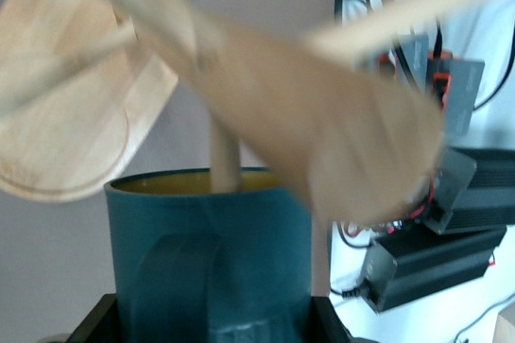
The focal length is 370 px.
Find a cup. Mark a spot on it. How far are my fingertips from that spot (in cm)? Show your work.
Where the fingertips would meet: at (216, 321), depth ≈ 16.4 cm
Cup: at (246, 320), depth ≈ 11.1 cm
Forward = object depth - fingertip depth = 11.1 - 16.4 = -5.3 cm
Right of the fingertips ≈ 1.2 cm
Down from the fingertips ≈ -2.0 cm
Straight-line distance = √(forward² + right² + down²) = √((-5.3)² + 1.2² + (-2.0)²) = 5.8 cm
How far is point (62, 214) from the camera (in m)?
0.348
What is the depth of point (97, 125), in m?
0.311
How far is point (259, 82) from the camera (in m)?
0.066
